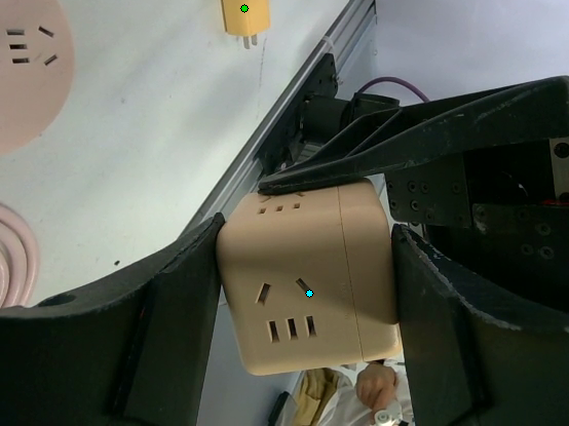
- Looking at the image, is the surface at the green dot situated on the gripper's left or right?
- Left.
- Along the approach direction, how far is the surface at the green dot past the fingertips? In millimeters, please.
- ~250 millimetres.
